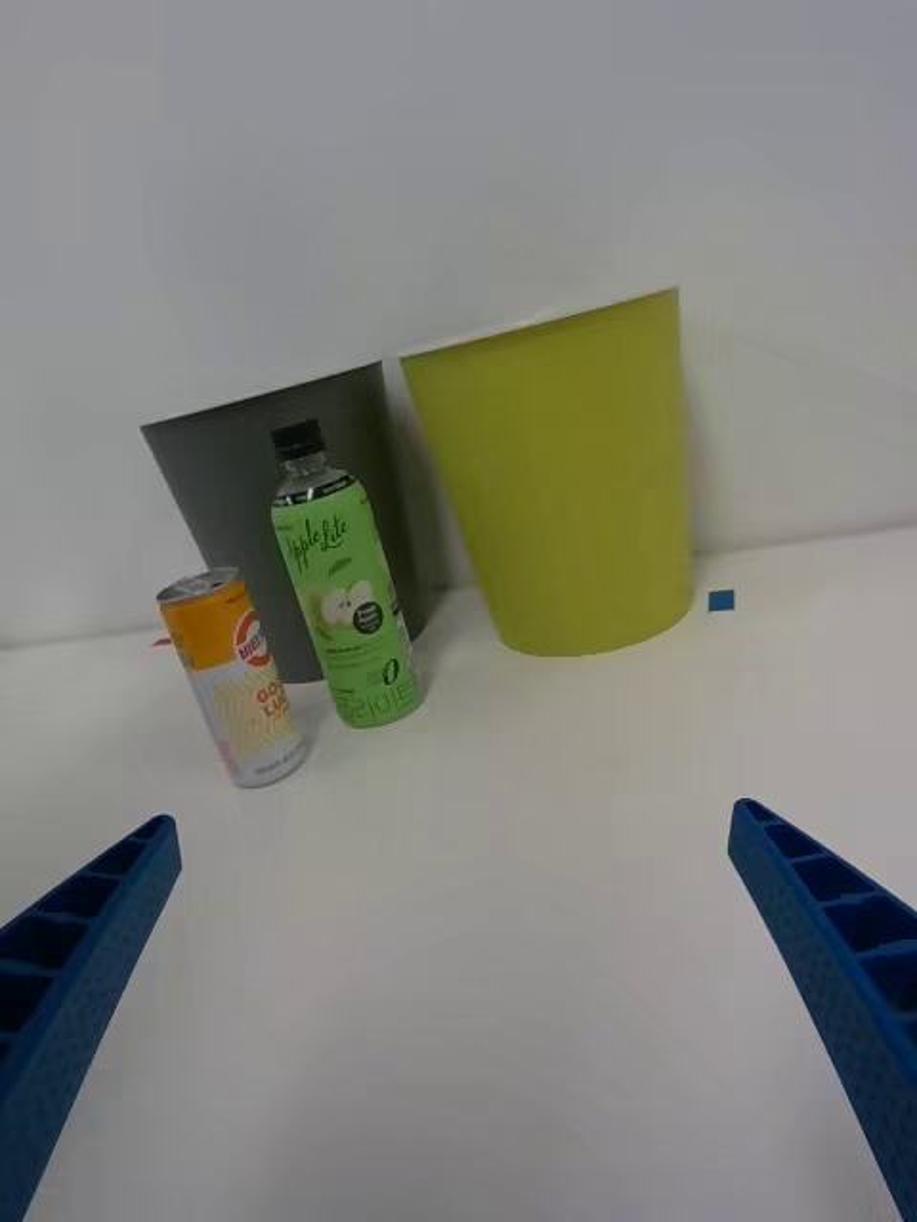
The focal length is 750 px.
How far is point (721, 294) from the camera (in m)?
0.568
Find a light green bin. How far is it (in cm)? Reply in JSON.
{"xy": [562, 474], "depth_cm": 47.9}
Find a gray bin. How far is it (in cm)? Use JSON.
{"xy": [218, 474], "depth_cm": 52.8}
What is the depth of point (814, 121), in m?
0.505
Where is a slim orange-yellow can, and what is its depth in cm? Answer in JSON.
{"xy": [234, 673], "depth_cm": 44.8}
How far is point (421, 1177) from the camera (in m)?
0.233
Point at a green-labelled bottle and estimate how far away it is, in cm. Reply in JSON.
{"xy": [344, 577], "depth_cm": 47.4}
